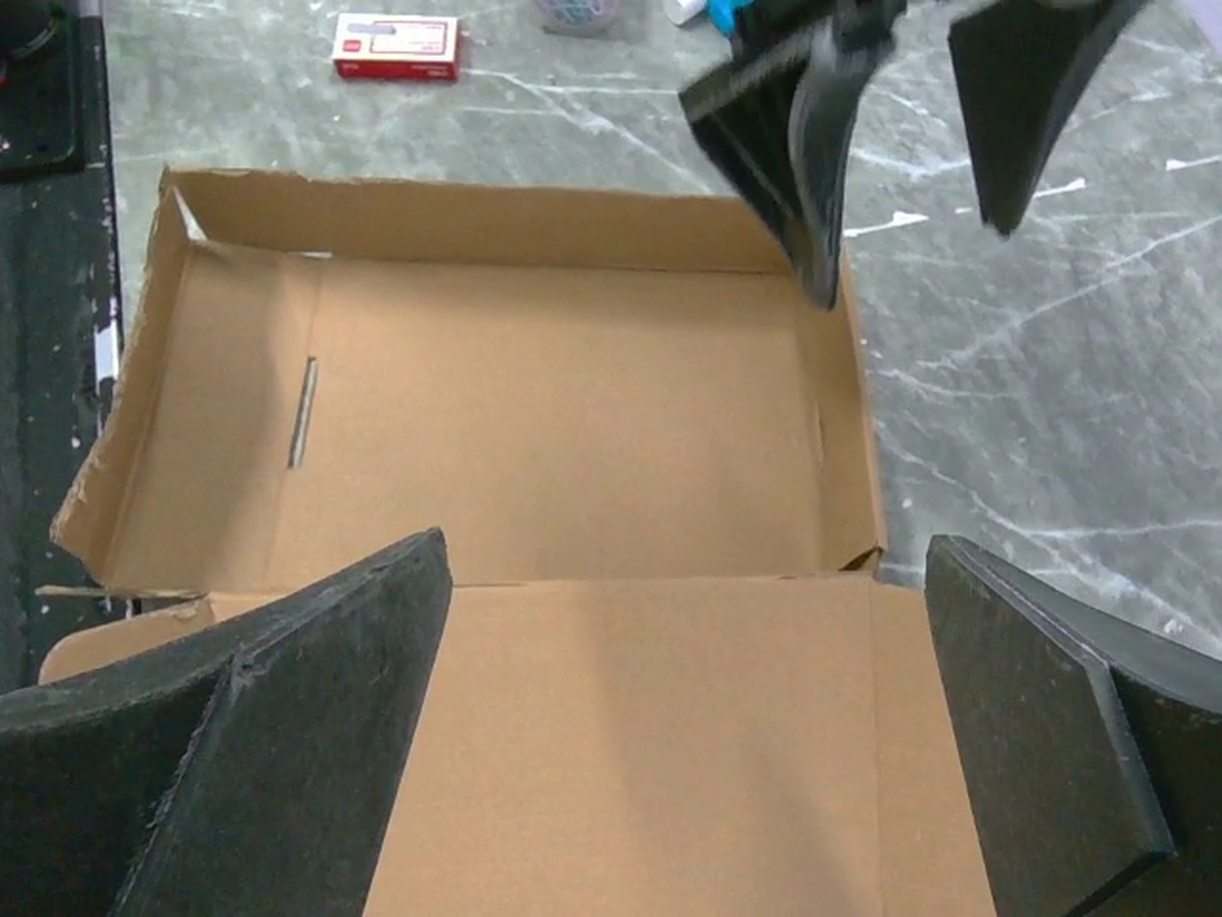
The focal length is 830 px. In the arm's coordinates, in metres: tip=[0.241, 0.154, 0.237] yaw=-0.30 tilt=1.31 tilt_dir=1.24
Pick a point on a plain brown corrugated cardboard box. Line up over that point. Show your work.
Plain brown corrugated cardboard box: at (533, 367)
Spot straight below the gripper: (652, 704)
Error right in the image ≈ -0.065 m
Error up in the image ≈ 0.170 m
Image right, in the arm's axes = (cos(yaw), sin(yaw)) = (cos(-0.30), sin(-0.30)) = (0.955, -0.296)
Image up, in the arm's axes = (-sin(yaw), cos(yaw)) = (0.296, 0.955)
Move = error right * image right + error up * image up = -0.065 * (0.955, -0.296) + 0.170 * (0.296, 0.955) = (-0.012, 0.182) m
Target = tip + move = (0.241, 0.154) + (-0.012, 0.182) = (0.229, 0.336) m
Length of the move = sqrt((-0.012)^2 + 0.182^2) = 0.182 m
Lined up before moving (within 0.02 m)? 0.182 >= 0.02, so no
